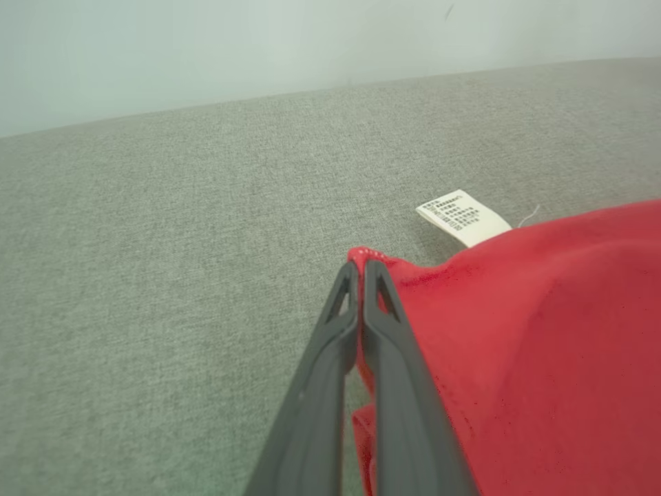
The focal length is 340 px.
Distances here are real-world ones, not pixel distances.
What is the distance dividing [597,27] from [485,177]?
0.47 m

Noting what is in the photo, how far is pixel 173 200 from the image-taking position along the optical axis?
181 millimetres

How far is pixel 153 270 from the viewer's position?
15.2 cm

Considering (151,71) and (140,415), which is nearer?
(140,415)

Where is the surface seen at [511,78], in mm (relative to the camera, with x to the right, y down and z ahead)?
(148, -139, 265)

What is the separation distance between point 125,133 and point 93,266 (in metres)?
0.12

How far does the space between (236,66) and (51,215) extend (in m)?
0.28

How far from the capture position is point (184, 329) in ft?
0.44

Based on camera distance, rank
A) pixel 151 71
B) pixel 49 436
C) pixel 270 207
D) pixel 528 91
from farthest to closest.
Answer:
pixel 151 71, pixel 528 91, pixel 270 207, pixel 49 436

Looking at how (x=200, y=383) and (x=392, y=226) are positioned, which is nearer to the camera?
(x=200, y=383)

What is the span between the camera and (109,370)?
126 millimetres

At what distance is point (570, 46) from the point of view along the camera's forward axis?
44.6 centimetres

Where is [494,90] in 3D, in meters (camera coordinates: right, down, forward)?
(0.125, -0.120, 0.249)

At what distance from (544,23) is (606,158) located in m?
0.36

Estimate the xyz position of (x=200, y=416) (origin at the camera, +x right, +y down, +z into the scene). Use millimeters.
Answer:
(-44, 57, 114)

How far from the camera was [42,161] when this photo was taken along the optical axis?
221 millimetres

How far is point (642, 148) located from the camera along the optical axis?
0.625ft

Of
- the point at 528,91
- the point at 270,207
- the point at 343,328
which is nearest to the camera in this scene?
the point at 343,328

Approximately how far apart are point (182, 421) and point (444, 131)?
203 millimetres

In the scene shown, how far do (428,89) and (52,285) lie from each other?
0.26m

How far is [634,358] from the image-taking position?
11.8 cm

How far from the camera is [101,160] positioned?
0.700 ft

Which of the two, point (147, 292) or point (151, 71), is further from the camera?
point (151, 71)
